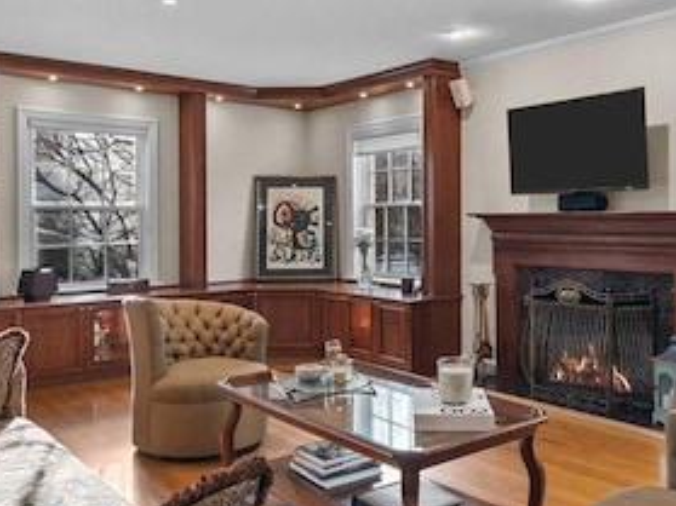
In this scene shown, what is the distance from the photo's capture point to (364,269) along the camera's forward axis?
6999mm

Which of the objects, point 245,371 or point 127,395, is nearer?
point 245,371

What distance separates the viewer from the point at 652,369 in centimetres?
453

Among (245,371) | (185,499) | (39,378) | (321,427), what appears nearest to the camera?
(185,499)

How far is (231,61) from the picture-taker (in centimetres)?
594

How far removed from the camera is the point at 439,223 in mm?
5769

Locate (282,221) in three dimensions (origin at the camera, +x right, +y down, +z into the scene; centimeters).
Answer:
(-51, -32, 722)

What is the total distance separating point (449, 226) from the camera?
230 inches

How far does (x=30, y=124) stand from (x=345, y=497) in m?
4.47

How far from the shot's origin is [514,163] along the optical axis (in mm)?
5222

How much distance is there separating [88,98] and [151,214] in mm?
1126

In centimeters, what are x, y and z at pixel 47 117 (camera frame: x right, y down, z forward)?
(-232, -112, 626)

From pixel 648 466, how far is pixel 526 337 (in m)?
1.62

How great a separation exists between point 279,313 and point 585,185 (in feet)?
10.3

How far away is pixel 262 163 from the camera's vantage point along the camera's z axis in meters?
7.39

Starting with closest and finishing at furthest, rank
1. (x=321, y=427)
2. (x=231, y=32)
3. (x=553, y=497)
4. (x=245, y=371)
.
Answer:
(x=321, y=427) < (x=553, y=497) < (x=245, y=371) < (x=231, y=32)

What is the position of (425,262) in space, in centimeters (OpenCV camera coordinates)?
(70, 7, 584)

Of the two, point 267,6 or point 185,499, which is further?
point 267,6

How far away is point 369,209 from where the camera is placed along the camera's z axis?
23.0ft

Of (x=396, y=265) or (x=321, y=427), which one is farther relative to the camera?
(x=396, y=265)

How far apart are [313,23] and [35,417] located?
309 cm

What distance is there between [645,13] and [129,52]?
145 inches

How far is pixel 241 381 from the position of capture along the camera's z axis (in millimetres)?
3703
